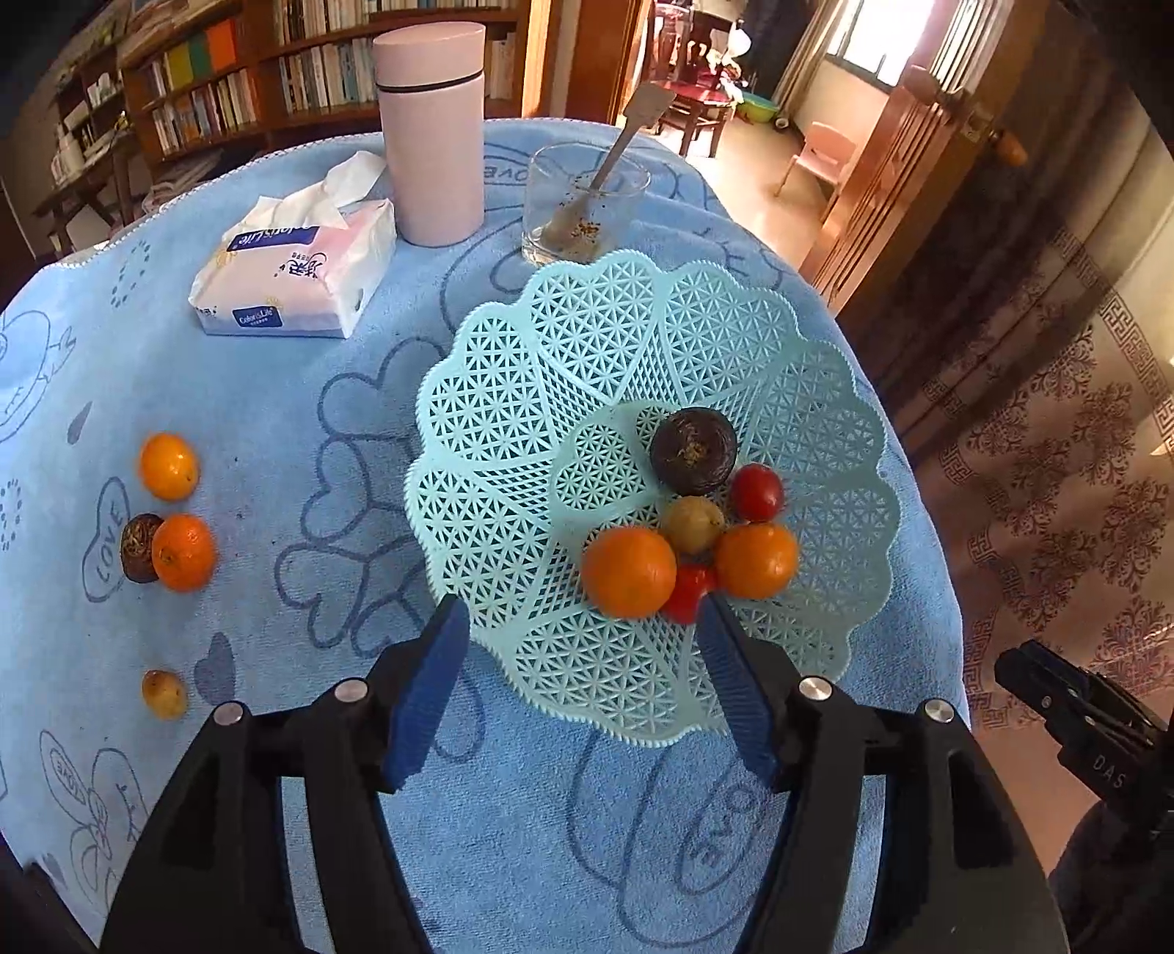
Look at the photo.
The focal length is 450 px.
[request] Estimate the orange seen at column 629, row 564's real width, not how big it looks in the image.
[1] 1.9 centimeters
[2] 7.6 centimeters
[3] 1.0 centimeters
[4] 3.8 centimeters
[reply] 4
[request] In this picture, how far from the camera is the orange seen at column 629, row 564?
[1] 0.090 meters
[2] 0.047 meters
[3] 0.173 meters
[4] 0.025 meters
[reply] 3
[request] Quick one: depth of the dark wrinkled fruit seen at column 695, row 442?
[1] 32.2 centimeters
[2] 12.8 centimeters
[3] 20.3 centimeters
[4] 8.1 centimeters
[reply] 3
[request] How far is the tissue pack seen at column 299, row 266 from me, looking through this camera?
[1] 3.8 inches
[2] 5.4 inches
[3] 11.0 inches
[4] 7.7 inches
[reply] 4
